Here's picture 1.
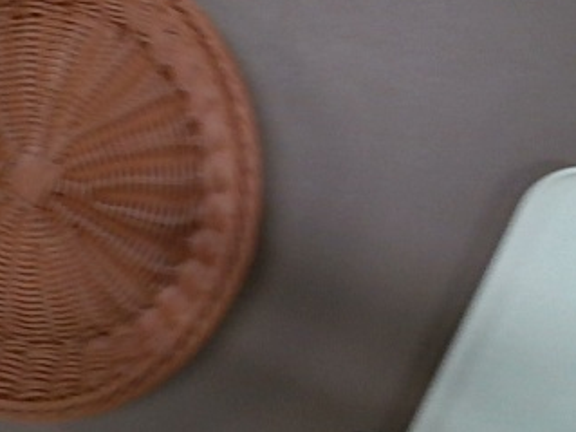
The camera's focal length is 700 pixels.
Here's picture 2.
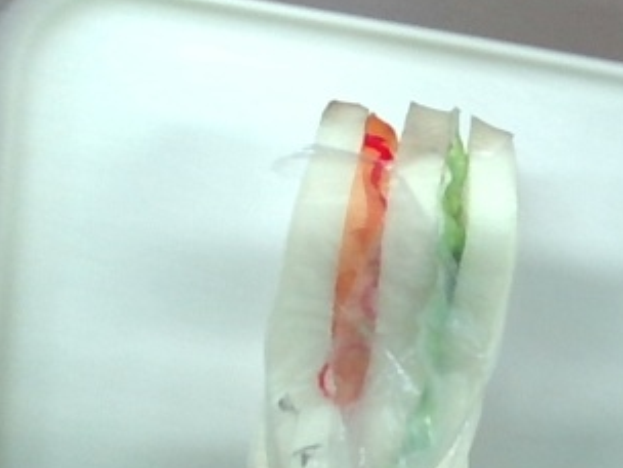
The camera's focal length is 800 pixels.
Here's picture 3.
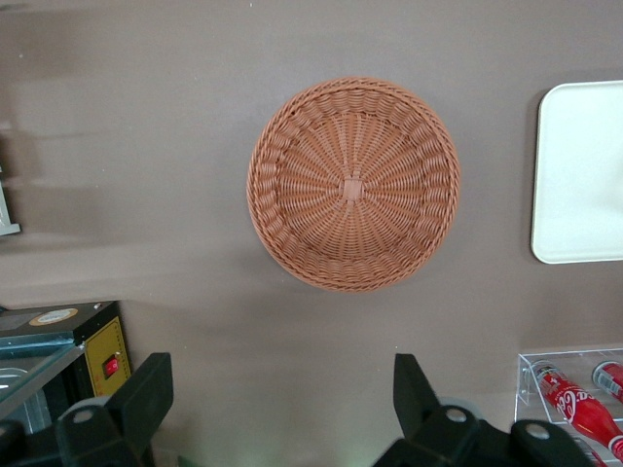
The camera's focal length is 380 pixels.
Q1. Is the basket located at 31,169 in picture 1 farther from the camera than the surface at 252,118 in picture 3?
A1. Nope

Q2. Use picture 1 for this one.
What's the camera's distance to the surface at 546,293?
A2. Approximately 43 cm

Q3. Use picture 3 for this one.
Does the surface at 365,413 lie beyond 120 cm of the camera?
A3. Nope

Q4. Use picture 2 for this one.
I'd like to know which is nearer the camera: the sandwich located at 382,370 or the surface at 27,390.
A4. The sandwich located at 382,370

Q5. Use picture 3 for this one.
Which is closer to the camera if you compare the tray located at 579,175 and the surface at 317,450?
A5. The tray located at 579,175

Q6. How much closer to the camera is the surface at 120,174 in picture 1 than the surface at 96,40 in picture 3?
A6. 10 cm

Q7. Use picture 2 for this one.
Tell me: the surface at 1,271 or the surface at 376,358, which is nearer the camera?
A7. The surface at 376,358

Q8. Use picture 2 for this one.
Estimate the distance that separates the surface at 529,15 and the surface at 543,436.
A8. Approximately 15 cm

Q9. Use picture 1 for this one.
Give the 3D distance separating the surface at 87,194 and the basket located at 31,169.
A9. Approximately 4 cm

